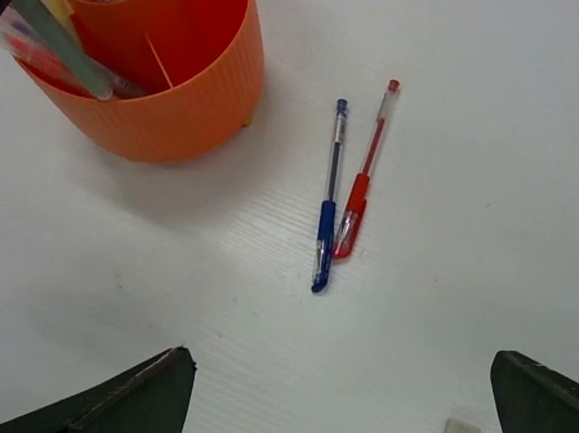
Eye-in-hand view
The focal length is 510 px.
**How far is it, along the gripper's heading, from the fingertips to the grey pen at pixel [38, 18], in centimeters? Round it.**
Roughly 15 cm ahead of the tips.

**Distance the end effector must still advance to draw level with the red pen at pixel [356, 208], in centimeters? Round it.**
Approx. 20 cm.

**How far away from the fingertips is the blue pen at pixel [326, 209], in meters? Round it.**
About 0.22 m straight-line.

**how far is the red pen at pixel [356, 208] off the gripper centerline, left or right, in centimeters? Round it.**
For the red pen at pixel [356, 208]: 1 cm to the right.

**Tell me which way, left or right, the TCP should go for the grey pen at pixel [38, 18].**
Left, I think.

